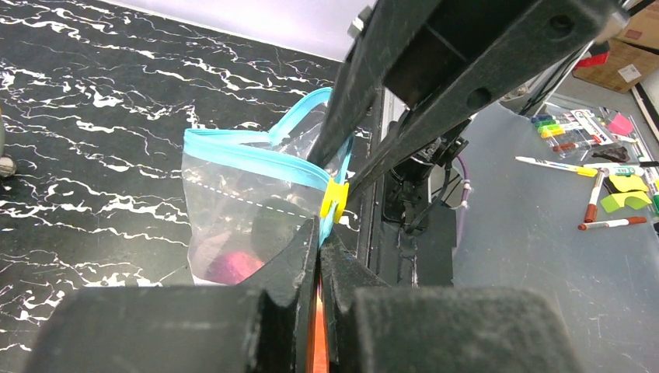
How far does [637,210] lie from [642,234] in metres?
0.047

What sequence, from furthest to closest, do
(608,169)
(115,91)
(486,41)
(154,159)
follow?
(608,169)
(115,91)
(154,159)
(486,41)

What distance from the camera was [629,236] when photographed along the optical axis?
56.0 cm

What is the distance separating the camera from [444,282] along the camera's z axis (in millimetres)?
447

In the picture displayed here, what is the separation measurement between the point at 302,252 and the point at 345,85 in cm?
7.6

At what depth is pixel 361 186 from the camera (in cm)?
16.2

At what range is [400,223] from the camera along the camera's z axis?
19.07 inches

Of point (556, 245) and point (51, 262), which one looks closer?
point (51, 262)

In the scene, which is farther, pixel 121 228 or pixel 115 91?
pixel 115 91

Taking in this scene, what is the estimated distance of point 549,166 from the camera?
61.0 cm

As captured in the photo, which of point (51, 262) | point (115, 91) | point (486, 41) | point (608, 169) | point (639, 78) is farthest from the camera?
point (639, 78)

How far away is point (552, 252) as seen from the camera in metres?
0.512

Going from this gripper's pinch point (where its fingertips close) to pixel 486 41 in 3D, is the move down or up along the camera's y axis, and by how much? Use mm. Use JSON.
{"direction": "up", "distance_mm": 75}

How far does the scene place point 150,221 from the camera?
1.367ft

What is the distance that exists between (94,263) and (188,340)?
432 millimetres

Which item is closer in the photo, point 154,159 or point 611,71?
point 154,159

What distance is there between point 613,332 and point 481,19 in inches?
21.51

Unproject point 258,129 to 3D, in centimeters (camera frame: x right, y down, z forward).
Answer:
(-10.2, -9.5, 52.9)

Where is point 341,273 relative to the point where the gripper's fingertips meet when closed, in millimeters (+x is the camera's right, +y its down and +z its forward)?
(7, 4, -59)

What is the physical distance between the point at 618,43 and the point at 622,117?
210.9 cm

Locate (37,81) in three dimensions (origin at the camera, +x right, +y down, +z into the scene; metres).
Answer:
(-0.429, -0.163, 0.498)

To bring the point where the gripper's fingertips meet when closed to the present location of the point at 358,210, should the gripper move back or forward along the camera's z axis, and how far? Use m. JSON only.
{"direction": "forward", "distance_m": 0.335}

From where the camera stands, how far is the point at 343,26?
647mm

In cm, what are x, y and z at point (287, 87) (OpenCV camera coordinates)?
(-6.4, -18.1, 59.3)

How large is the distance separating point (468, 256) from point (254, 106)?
40.4 cm

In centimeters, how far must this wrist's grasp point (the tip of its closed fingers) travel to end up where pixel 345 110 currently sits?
5.4

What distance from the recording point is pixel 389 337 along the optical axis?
3.1 cm
